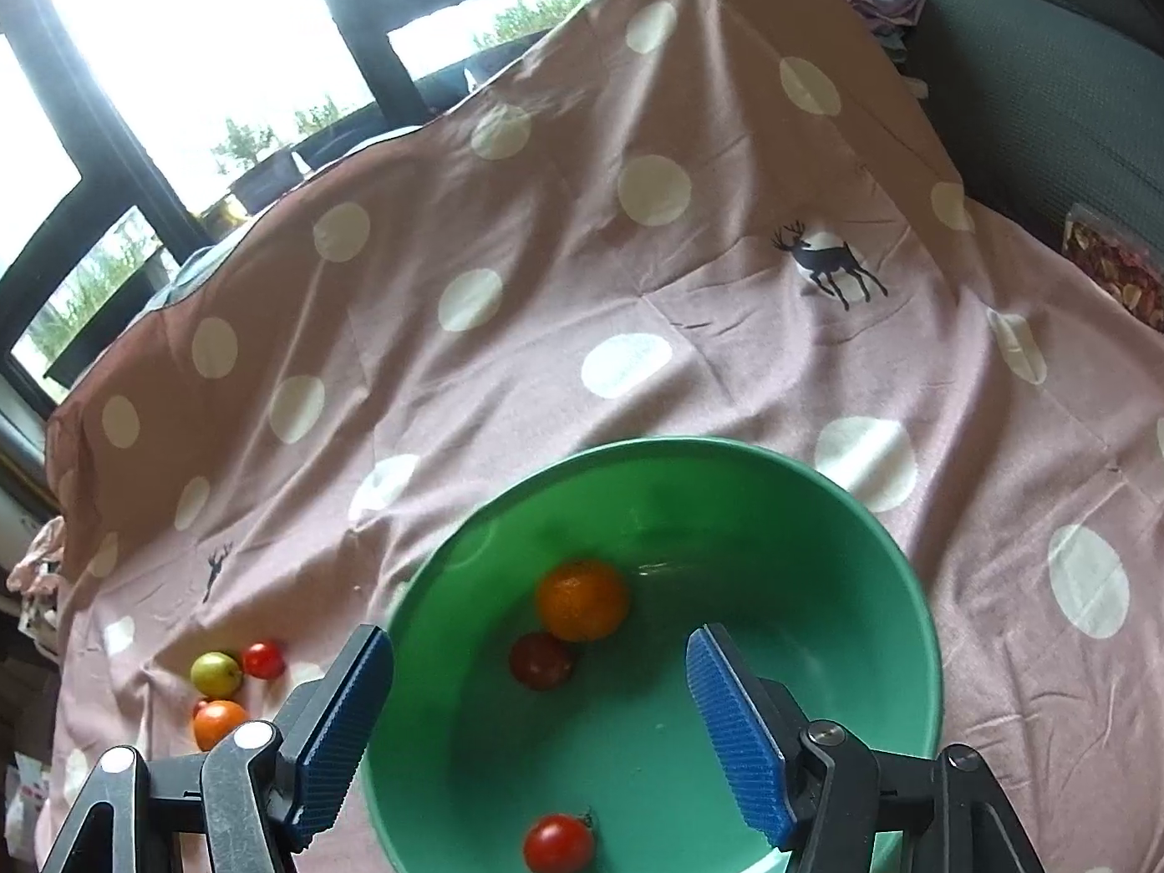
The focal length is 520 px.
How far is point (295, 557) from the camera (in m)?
0.333
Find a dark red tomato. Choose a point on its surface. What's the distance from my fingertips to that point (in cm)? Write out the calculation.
Where the fingertips would meet: at (549, 639), depth ≈ 12.9 cm
Dark red tomato: at (540, 660), depth ≈ 22.8 cm
Forward = object depth - fingertip depth = 22.8 - 12.9 = 9.9 cm
Right of the fingertips ≈ -0.3 cm
Down from the fingertips ≈ 3.8 cm
Total distance = √(forward² + right² + down²) = √(9.9² + (-0.3)² + 3.8²) = 10.6 cm
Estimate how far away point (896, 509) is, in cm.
22.2
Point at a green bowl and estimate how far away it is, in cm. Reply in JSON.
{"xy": [839, 526], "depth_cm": 16.3}
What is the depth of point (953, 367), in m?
0.263
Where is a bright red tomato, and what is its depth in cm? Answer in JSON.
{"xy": [558, 845], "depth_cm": 17.0}
